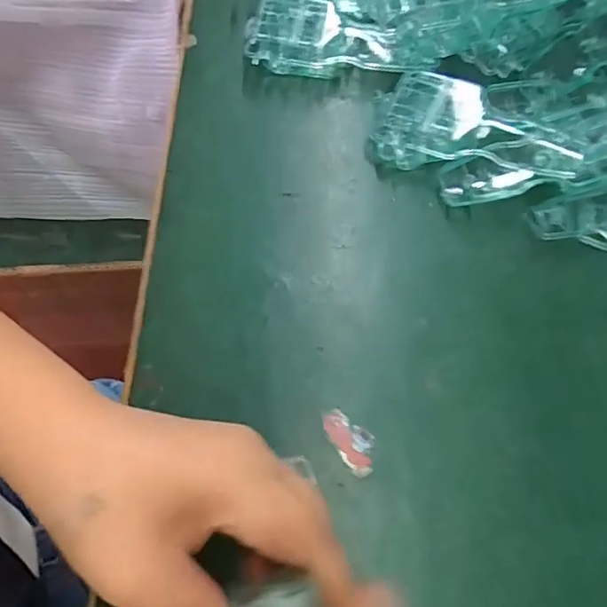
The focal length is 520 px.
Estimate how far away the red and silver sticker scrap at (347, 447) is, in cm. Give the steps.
Edge pixels: (330, 410), (371, 472)
Real size ≈ 4.0 cm
Size in pixels = sqrt((371 - 330)^2 + (472 - 410)^2) = 74 px
Depth = focal length * real size / size in pixels = 520 * 4.0 / 74 = 28.1 cm
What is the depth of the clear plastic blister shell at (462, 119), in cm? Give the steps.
Edge pixels: (367, 143), (582, 155)
Real size ≈ 13.8 cm
Size in pixels = sqrt((582 - 367)^2 + (155 - 143)^2) = 215 px
Depth = focal length * real size / size in pixels = 520 * 13.8 / 215 = 33.4 cm
